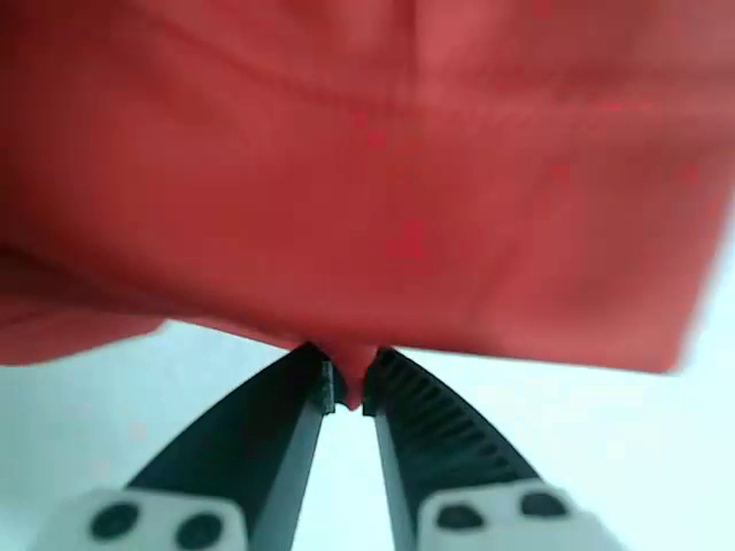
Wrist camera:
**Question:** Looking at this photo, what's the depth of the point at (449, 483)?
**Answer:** 8.4 cm, roughly.

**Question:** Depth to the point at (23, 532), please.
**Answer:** That's 16.8 cm.

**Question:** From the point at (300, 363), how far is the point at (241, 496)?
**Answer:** Approximately 4.2 cm.

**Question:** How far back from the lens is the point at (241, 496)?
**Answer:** Its depth is about 8.0 cm.

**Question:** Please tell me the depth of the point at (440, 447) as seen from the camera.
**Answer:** About 9.3 cm.

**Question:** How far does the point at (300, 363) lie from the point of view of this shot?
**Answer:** Approximately 11.9 cm.

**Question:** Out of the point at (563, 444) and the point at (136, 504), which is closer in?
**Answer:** The closer one is the point at (136, 504).

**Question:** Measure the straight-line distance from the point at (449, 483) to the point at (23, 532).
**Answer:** About 15.8 cm, straight-line.

